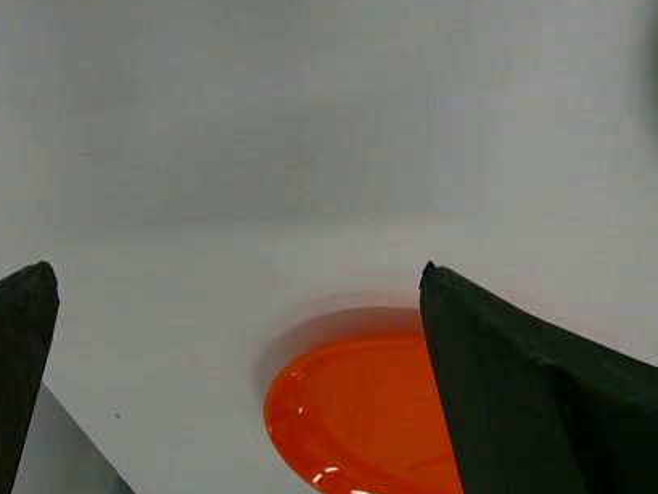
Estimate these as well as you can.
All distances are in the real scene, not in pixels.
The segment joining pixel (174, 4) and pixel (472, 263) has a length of 14.0 cm.
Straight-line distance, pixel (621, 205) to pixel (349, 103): 9.4 cm.
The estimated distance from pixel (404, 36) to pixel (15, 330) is 13.5 cm.
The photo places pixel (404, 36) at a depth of 18.8 cm.
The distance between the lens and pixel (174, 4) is 19.4 cm.
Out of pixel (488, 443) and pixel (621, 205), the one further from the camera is pixel (621, 205).
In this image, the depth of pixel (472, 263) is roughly 24.2 cm.
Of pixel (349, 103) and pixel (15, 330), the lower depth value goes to pixel (15, 330).
